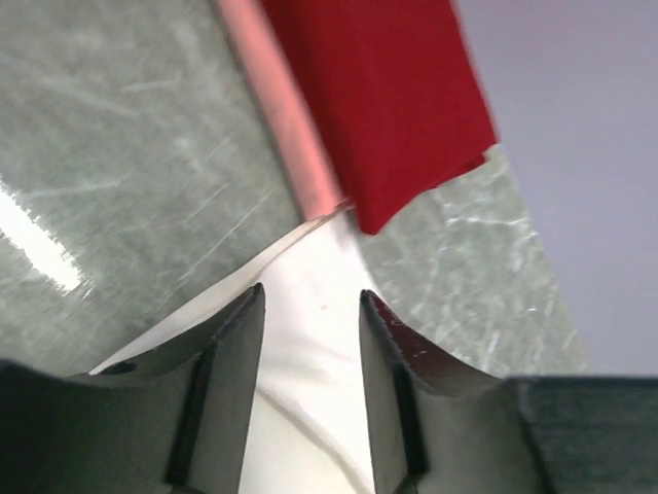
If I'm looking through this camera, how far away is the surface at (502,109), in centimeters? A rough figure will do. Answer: 46 cm
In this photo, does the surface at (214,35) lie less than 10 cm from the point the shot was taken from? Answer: nope
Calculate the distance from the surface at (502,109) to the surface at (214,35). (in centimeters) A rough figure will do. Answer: 35 cm
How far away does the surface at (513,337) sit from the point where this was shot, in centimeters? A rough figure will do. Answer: 46 cm
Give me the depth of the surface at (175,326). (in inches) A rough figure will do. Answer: 9 in
